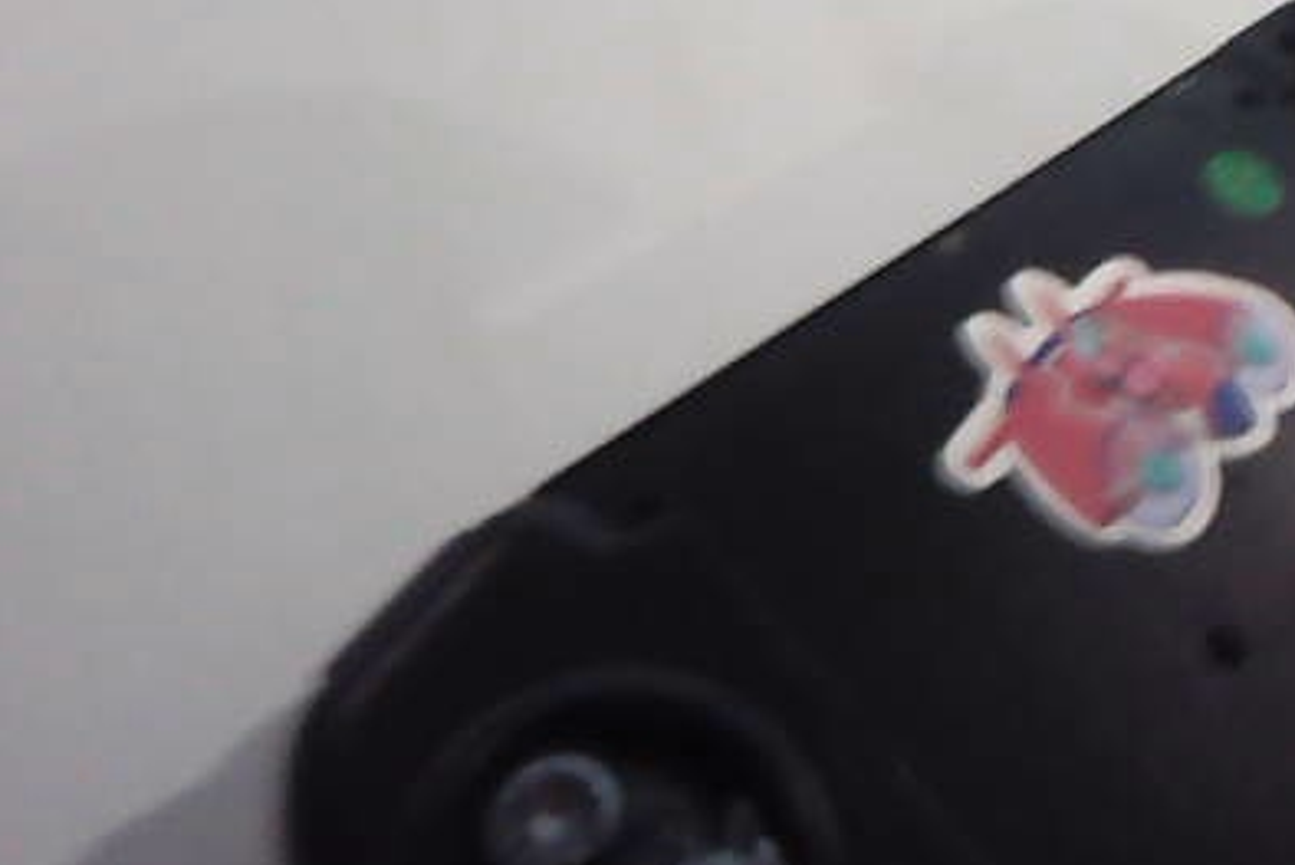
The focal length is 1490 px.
**Wider than 0.6 in? I mean the reddish sticker.
A. Yes B. No**
A.

**So how far away from us is the reddish sticker in this picture?
A. 6.6 in B. 4.4 in**
A.

